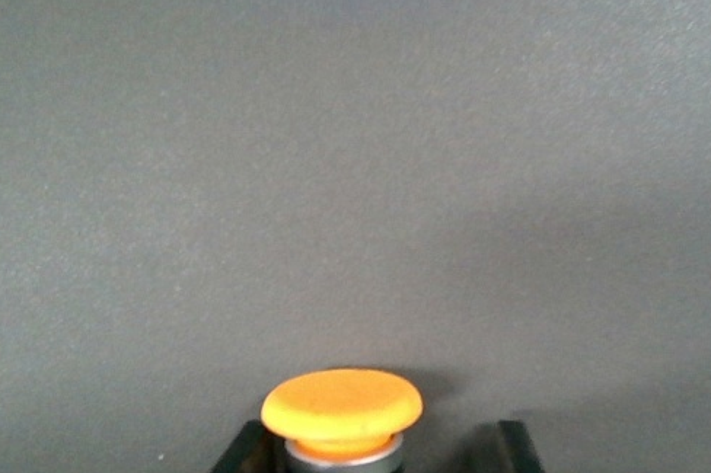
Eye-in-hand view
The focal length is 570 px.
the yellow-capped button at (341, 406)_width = 3.9 cm.
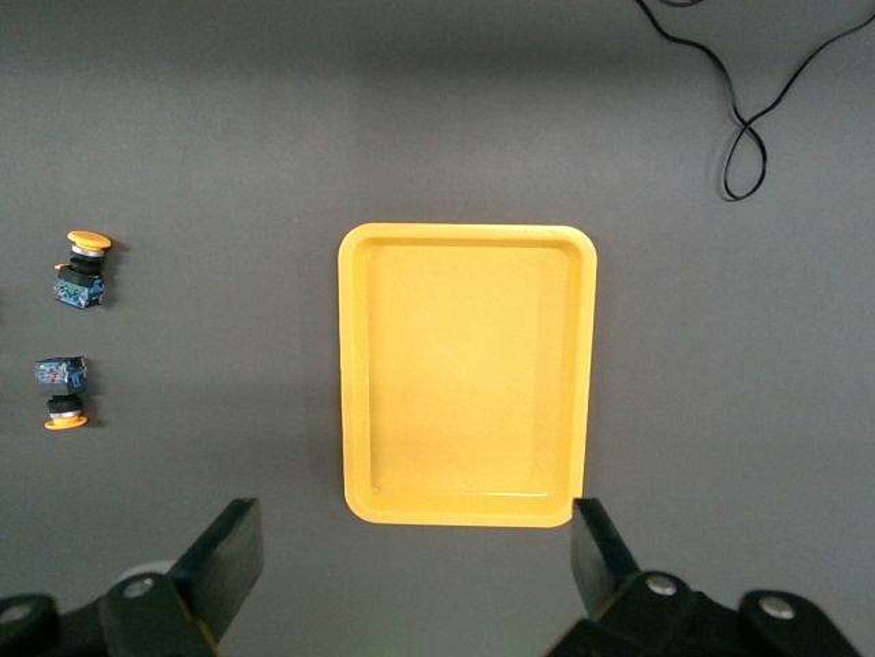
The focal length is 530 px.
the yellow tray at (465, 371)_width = 26.5 cm.
